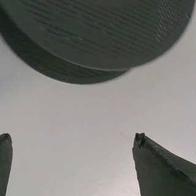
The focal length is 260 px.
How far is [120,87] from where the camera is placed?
0.981ft

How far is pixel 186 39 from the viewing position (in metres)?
0.345

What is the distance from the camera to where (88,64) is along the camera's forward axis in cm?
21.6

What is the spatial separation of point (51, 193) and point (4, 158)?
0.143m

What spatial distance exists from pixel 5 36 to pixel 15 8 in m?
0.066

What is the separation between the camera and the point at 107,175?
27.7 cm

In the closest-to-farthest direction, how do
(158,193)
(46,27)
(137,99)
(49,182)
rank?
(158,193) < (46,27) < (49,182) < (137,99)

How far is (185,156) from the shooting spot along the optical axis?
1.044 feet

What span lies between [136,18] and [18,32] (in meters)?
0.118

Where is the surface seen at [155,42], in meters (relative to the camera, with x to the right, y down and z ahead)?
(0.052, -0.050, 0.244)

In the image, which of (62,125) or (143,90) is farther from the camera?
(143,90)

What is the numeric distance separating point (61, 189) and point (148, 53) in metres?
0.156

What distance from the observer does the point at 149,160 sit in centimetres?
12.0

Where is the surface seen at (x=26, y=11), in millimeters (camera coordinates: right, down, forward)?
(-56, -67, 203)

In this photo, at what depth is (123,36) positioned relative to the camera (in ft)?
0.760

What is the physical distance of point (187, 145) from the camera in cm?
32.1

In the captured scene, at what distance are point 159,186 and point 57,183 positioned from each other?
0.173 m

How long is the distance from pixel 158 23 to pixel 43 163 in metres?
0.172

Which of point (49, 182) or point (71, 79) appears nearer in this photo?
point (49, 182)

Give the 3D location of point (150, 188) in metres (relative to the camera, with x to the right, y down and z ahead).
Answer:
(0.023, 0.041, 0.118)

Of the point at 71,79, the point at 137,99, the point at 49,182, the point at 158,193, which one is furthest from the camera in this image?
the point at 137,99

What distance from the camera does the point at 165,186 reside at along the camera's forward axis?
98 mm
